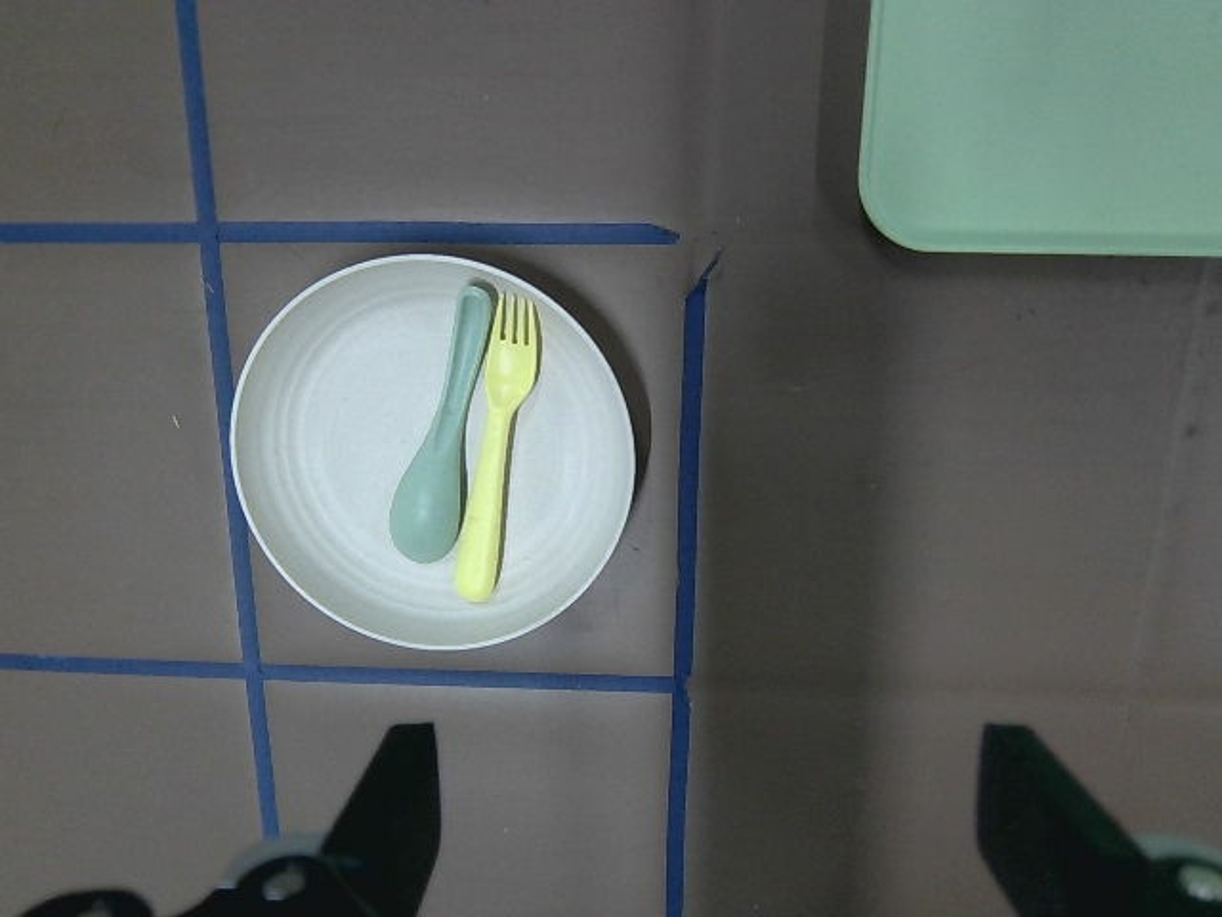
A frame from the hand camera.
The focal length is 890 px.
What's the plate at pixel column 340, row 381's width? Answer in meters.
0.205 metres

